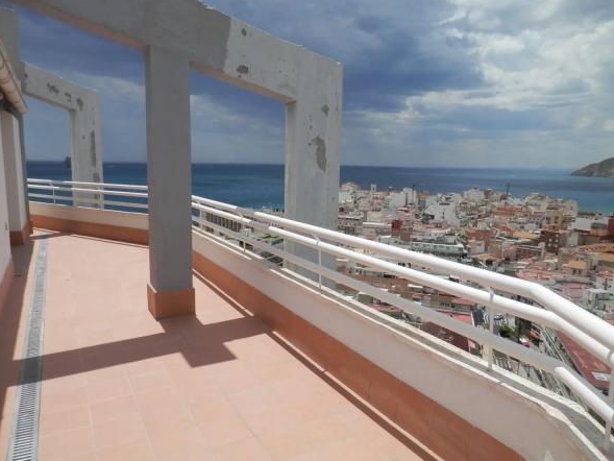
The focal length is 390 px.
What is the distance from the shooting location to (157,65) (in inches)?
155

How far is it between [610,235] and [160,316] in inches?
351

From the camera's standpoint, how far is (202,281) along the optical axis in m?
5.77

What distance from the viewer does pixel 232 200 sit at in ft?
208

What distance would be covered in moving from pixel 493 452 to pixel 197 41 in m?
4.39

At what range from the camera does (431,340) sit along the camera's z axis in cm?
243

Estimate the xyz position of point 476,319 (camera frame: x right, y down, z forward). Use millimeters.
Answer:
(1101, 577, 2532)

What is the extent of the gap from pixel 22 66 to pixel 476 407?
10.7m

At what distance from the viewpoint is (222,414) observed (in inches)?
109

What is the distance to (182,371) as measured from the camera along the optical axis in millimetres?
3326

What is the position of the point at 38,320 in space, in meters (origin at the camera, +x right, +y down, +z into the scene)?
(-2.98, 1.00, 4.34)

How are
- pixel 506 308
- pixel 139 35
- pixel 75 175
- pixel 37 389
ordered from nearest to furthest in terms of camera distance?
pixel 506 308, pixel 37 389, pixel 139 35, pixel 75 175

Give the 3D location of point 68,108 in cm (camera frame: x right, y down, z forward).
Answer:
(-607, -309, 997)

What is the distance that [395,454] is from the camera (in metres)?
2.33

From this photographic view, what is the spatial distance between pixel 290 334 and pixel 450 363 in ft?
6.33

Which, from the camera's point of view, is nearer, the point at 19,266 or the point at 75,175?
the point at 19,266

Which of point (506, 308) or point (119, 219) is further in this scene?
point (119, 219)

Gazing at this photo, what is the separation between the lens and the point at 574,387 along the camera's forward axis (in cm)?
153

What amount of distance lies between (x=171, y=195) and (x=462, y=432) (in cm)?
344

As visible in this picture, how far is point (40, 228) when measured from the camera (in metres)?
9.82

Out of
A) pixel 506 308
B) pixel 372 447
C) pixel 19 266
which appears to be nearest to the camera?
pixel 506 308

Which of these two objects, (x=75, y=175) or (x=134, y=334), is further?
(x=75, y=175)

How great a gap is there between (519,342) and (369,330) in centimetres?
101
